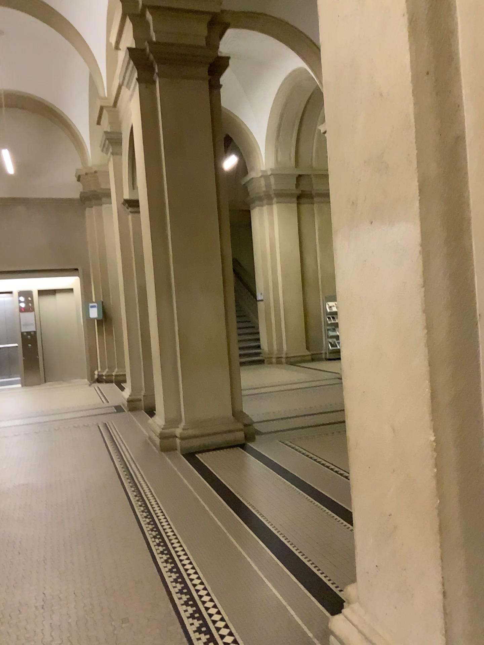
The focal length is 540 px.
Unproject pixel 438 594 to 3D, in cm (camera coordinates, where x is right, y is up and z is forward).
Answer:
(62, -87, 168)

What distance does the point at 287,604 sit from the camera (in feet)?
8.59

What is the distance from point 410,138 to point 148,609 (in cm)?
245

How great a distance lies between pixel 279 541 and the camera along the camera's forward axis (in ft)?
10.8

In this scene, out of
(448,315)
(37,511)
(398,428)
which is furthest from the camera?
(37,511)

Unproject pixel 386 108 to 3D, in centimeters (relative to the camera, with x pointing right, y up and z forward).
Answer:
(46, 66, 170)

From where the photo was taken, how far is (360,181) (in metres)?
1.87

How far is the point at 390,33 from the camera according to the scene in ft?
5.44

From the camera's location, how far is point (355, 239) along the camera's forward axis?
1933 mm

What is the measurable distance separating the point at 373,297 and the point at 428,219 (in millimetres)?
348

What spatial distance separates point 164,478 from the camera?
4645 millimetres

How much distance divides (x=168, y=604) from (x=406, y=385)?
1803 millimetres

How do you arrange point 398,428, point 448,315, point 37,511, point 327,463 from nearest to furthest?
point 448,315, point 398,428, point 37,511, point 327,463

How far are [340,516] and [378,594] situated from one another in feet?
5.64

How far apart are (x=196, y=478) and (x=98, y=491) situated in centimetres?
82

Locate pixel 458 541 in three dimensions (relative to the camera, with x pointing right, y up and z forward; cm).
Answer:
(66, -69, 162)

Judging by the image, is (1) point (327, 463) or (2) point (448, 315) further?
(1) point (327, 463)

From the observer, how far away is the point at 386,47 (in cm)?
168

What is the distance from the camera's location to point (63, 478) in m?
4.78

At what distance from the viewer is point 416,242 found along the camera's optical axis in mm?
1624

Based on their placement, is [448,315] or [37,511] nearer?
[448,315]

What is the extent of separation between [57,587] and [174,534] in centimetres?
81

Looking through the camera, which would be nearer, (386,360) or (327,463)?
(386,360)
